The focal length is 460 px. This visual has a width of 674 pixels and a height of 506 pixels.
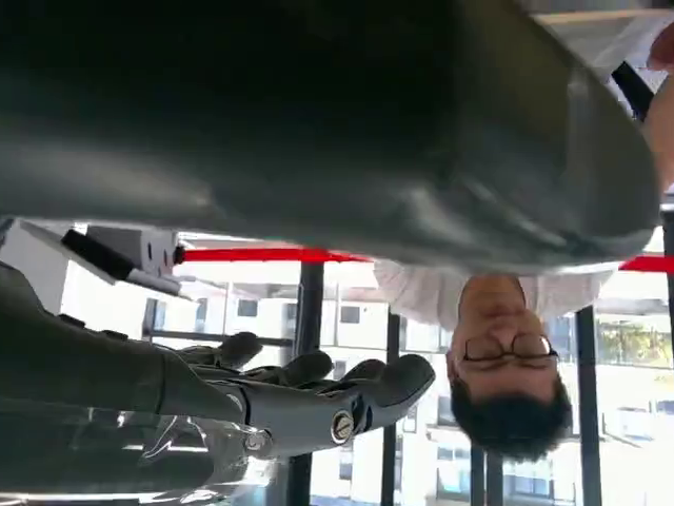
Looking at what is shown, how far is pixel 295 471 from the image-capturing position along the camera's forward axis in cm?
325.8

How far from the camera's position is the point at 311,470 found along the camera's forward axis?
3.310 metres

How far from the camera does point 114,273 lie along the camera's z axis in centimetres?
103.2

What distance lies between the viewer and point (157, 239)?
128.1 cm
